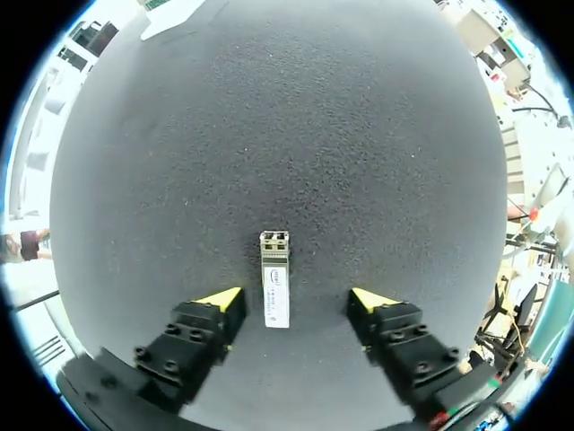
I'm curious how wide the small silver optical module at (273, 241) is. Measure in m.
0.013m

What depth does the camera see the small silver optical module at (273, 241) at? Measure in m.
0.089m

